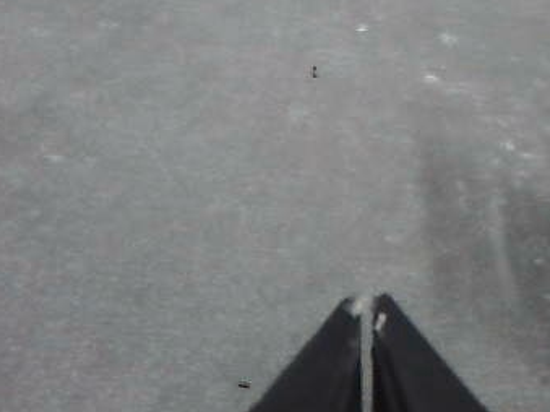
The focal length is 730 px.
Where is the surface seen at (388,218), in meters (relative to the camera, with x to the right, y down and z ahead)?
(0.054, 0.006, 0.347)

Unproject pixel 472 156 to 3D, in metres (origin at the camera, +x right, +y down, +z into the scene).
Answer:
(0.109, -0.027, 0.396)

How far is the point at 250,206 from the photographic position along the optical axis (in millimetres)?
349

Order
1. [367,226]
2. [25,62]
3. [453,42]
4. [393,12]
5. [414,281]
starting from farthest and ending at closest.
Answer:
[393,12] → [453,42] → [25,62] → [367,226] → [414,281]

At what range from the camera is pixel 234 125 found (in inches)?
15.98

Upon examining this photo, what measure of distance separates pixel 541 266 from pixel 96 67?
0.28 metres

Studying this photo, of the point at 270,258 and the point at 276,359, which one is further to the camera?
the point at 270,258

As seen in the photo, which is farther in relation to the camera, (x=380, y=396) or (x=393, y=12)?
(x=393, y=12)

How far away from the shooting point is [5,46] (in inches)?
18.26

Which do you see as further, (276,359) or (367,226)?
(367,226)

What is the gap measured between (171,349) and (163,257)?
1.97 inches

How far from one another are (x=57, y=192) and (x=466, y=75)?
0.27 metres

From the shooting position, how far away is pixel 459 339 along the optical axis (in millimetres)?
287

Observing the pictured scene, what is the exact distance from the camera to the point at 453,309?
0.30 m

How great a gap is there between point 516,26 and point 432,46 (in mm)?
91

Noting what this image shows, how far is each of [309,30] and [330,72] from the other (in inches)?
2.63

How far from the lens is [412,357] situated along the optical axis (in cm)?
9.8

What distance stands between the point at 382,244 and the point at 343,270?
1.04 inches

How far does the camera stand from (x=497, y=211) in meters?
0.36

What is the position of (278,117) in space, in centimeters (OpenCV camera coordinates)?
(0.2, -5.0, 41.5)

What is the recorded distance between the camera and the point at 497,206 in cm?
35.9

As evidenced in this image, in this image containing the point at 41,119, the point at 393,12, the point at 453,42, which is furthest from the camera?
the point at 393,12

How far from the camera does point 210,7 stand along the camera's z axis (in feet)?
1.76
